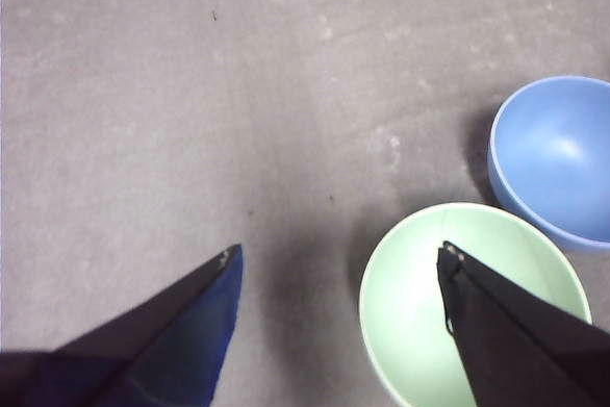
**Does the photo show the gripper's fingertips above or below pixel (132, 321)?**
Above.

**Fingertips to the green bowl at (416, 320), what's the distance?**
26.2 cm.

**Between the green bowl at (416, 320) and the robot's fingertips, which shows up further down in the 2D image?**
The green bowl at (416, 320).

